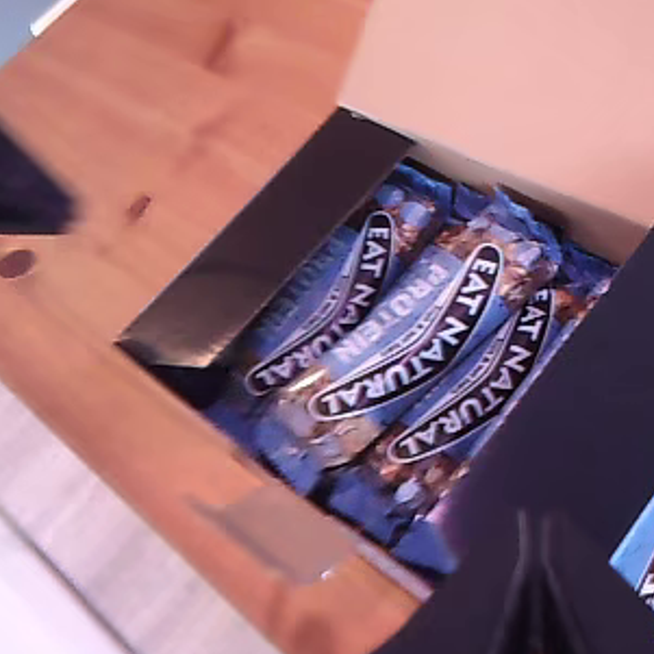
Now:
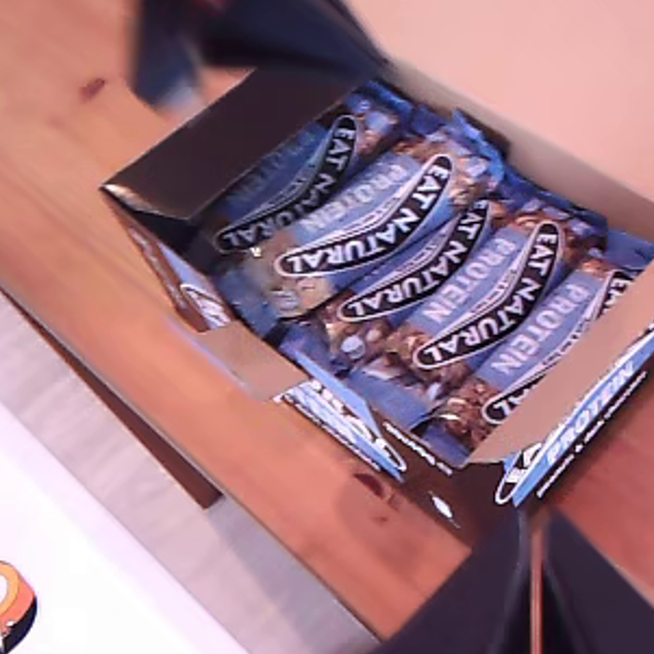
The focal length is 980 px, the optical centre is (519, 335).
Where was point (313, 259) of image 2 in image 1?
[351, 395]
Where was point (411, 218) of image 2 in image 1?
[459, 327]
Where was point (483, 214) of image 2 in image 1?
[546, 306]
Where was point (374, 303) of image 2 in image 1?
[429, 436]
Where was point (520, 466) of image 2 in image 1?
hidden
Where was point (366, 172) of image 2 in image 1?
[406, 276]
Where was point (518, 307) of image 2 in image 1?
hidden
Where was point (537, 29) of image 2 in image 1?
[580, 79]
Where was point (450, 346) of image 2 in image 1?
hidden
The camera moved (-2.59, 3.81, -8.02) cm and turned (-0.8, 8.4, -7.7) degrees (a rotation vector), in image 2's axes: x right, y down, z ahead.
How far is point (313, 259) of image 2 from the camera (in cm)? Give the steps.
In image 1: (351, 395)
Lens distortion: small
Corrected for the turn = (351, 395) rotated by (0.8, -8.4, 7.7) degrees = (193, 349)
Shift in x = 193 − 313 = -120 px
Pixels from centre = 193 − 519 = -326 px
Depth = (focal length × move right − pixels from centre × move ahead) / shift = (980 × (-2.59) − (-326) × (-8.02)) / (-120) = (-2538.2 − 2614.52) / (-120) = -5152.72 / (-120) = 42.9 cm
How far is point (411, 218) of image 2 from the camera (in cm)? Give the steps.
In image 1: (459, 327)
Lens distortion: small
Corrected for the turn = (459, 327) rotated by (0.8, -8.4, 7.7) degrees = (315, 295)
Shift in x = 315 − 411 = -96 px
Pixels from centre = 315 − 519 = -204 px
Depth = (focal length × move right − pixels from centre × move ahead) / shift = (980 × (-2.59) − (-204) × (-8.02)) / (-96) = (-2538.2 − 1636.08) / (-96) = -4174.28 / (-96) = 43.5 cm
